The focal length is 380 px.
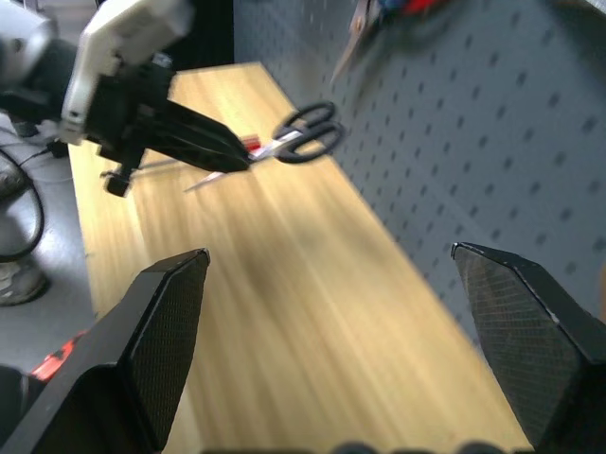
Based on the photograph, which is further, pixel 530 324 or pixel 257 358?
pixel 257 358

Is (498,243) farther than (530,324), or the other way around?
(498,243)

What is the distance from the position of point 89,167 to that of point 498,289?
43.9cm

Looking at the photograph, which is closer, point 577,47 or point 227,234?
point 577,47

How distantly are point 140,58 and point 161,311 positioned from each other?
0.169 m

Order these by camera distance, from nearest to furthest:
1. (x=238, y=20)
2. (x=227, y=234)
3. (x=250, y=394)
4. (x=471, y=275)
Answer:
(x=471, y=275) < (x=250, y=394) < (x=227, y=234) < (x=238, y=20)

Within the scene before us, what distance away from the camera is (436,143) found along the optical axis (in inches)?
11.68

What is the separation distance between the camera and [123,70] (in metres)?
0.203

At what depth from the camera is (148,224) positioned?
0.373 metres

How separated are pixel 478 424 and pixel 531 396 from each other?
10.47 inches

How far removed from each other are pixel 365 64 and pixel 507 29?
5.84 inches

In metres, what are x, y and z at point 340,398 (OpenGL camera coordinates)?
(0.032, -0.133, -0.289)

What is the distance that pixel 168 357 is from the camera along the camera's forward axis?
0.075 metres

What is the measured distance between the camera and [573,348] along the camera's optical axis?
0.201 feet

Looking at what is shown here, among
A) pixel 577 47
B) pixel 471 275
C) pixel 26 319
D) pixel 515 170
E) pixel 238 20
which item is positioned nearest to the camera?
pixel 471 275

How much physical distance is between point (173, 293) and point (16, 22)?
20.4 centimetres

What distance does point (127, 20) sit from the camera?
0.576 ft

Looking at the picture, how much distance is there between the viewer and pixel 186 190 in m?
0.407

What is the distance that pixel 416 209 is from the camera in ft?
1.130

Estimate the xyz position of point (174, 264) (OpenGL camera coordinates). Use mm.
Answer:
(-29, -9, -88)

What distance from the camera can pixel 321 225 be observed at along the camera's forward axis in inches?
15.56

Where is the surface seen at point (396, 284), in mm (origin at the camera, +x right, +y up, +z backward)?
(94, -55, -360)

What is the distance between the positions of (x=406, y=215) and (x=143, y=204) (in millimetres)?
268
